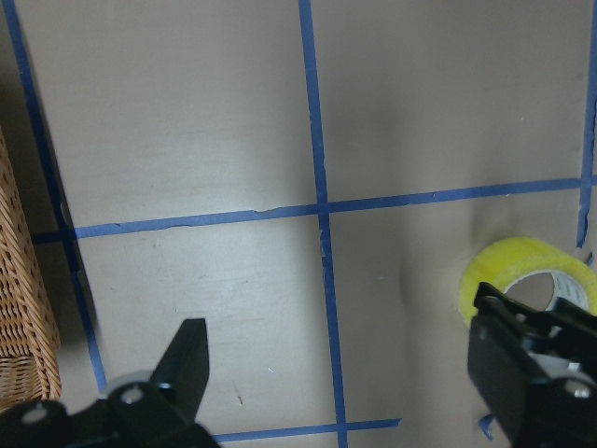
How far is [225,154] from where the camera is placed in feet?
1.26

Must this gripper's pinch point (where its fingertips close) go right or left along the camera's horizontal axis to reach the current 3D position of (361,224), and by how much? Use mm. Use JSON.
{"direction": "right", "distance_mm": 39}

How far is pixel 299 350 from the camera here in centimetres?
43.5

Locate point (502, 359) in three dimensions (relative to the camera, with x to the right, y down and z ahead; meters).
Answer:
(0.054, 0.038, 0.119)

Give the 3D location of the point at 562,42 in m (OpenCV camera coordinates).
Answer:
(0.214, -0.150, 0.362)

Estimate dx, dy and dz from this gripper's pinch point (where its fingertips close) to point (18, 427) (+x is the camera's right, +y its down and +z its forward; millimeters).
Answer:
(-70, 3, -72)

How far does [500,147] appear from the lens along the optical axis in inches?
15.14

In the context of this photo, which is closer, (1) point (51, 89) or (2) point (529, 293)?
(1) point (51, 89)

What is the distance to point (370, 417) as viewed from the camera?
0.46 m

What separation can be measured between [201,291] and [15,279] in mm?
151

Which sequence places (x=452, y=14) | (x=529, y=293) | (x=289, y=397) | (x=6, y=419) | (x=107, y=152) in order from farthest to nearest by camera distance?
1. (x=289, y=397)
2. (x=529, y=293)
3. (x=107, y=152)
4. (x=452, y=14)
5. (x=6, y=419)

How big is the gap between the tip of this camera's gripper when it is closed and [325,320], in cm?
27.4

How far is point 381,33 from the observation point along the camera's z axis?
361 millimetres

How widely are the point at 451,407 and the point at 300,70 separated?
365 mm

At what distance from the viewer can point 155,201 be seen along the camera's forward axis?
1.299 ft

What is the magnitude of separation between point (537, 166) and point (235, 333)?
12.66 inches

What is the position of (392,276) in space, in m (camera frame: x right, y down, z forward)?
(0.082, 0.052, 0.416)

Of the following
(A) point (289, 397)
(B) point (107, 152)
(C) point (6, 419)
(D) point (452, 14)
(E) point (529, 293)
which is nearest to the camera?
(C) point (6, 419)

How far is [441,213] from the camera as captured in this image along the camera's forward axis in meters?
0.40

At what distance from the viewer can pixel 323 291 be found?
41.9 cm

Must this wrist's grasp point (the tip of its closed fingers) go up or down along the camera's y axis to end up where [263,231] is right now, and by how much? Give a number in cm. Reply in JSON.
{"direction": "up", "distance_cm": 3.0}

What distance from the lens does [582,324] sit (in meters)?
0.25

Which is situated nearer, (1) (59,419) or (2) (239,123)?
(1) (59,419)

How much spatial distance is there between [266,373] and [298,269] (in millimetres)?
117

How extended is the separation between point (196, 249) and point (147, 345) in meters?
0.11

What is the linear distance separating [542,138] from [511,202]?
0.06 meters

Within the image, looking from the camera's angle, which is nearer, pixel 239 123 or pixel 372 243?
pixel 239 123
